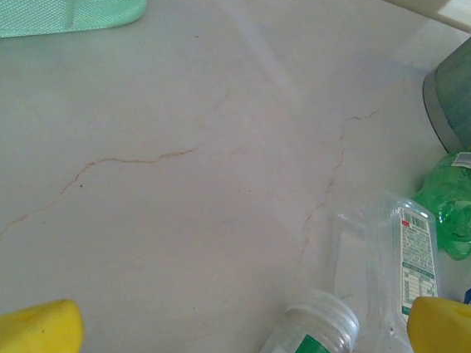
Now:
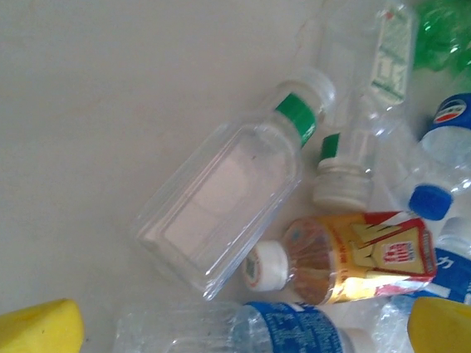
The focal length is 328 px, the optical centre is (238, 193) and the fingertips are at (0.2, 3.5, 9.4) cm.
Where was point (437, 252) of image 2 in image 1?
out of view
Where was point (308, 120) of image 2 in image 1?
out of view
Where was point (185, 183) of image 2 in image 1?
out of view
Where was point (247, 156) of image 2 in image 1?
out of view
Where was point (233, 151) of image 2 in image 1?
out of view
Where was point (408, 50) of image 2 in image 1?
[432, 258]
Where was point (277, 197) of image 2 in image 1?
out of view
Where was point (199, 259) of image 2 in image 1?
out of view
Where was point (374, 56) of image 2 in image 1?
[398, 272]
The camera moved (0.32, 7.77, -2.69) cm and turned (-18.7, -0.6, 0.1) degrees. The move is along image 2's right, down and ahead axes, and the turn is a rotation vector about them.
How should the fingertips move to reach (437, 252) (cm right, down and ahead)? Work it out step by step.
In image 1: out of view, so can't triangulate
Depth ≈ 24.9 cm
Right of the camera ≈ 15.3 cm
Down from the camera ≈ 4.5 cm
From the fingertips = (right, down, depth) - fingertips = (15.3, 4.5, 24.9) - (0.2, 3.5, 9.4) = (15.1, 1.0, 15.5) cm
Would the fingertips close on that exact spot? no
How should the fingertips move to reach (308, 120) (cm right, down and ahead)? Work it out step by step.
In image 1: out of view, so can't triangulate
Depth ≈ 20.5 cm
Right of the camera = (x - centre x) · depth / focal length = (308 - 238) · 20.5 / 328 = 4.4 cm
Down from the camera = (y - centre y) · depth / focal length = (120 - 193) · 20.5 / 328 = -4.6 cm
From the fingertips = (right, down, depth) - fingertips = (4.4, -4.6, 20.5) - (0.2, 3.5, 9.4) = (4.2, -8.1, 11.1) cm
Would the fingertips close on that exact spot? no
